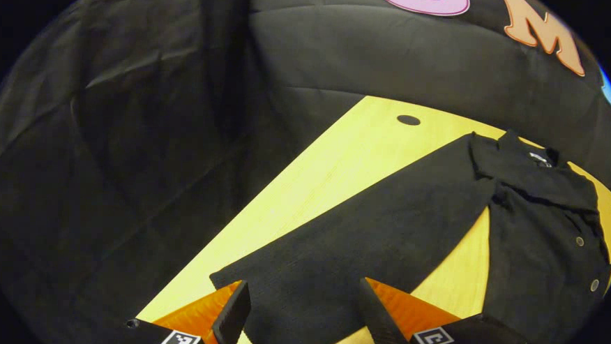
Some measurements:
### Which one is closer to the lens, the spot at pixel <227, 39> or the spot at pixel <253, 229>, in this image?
The spot at pixel <253, 229>

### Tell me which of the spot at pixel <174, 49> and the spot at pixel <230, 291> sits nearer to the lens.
The spot at pixel <230, 291>

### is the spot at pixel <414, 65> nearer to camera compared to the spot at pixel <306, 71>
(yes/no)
Yes

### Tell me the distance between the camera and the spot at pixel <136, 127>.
14.0 in

